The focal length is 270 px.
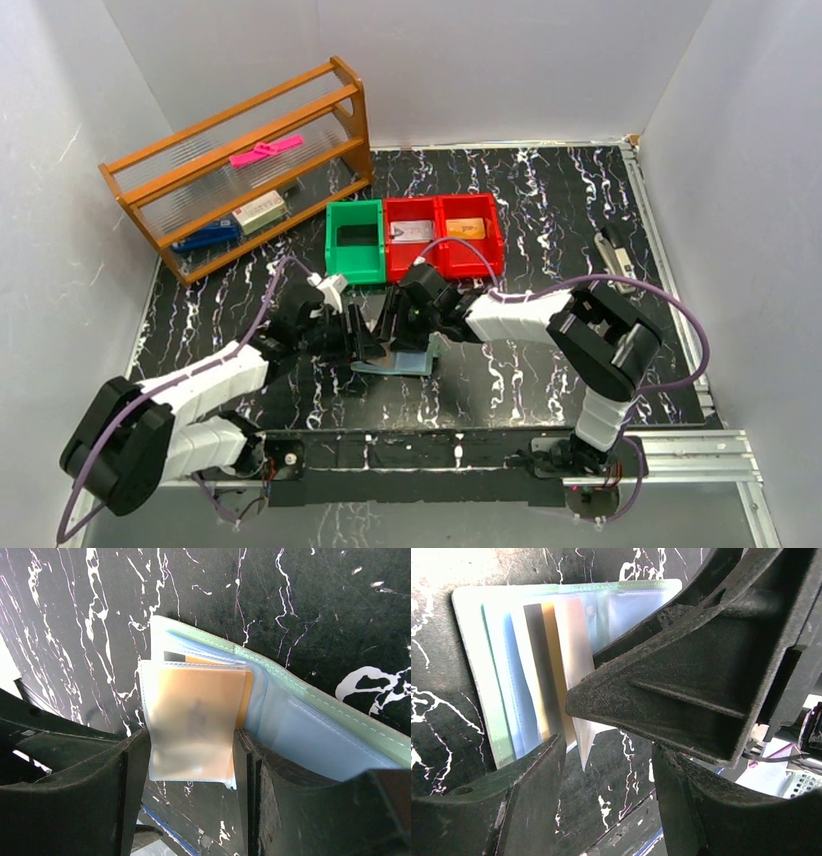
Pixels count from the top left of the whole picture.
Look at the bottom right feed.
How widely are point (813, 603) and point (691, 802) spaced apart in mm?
74

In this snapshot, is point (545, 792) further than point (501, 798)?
Yes

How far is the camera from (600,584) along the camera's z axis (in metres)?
0.175

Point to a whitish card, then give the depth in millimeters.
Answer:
[574, 644], 160 millimeters

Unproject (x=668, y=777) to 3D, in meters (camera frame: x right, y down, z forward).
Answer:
(0.020, 0.029, 0.104)

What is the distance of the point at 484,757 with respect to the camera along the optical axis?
5.96 inches

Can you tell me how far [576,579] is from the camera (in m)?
0.166

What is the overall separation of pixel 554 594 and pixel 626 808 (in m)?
0.200

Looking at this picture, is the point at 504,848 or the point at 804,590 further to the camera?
the point at 804,590

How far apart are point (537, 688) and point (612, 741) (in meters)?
0.090

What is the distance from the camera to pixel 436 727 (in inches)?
5.15

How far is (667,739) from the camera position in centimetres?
12.1

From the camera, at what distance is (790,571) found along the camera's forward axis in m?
0.090

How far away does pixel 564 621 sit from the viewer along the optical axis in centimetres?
15.3

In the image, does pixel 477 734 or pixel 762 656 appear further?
pixel 477 734

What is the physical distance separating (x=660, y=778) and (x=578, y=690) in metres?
0.054

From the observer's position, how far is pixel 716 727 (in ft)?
0.392

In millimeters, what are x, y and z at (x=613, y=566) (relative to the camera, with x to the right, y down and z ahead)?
(-2, -91, 183)
